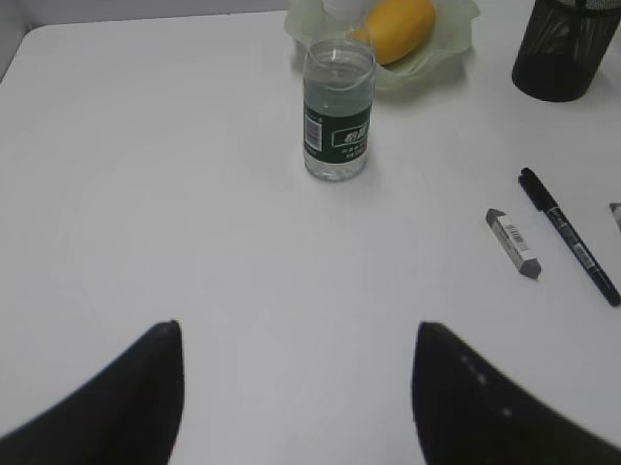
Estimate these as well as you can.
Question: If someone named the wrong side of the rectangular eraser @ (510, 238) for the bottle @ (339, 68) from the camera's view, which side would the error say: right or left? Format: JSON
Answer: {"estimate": "right"}

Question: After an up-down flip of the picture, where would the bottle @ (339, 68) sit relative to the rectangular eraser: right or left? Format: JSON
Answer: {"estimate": "left"}

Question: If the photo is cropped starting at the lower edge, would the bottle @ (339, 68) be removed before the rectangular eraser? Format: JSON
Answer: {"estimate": "no"}

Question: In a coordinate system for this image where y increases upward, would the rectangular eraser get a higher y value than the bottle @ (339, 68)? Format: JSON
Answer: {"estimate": "no"}

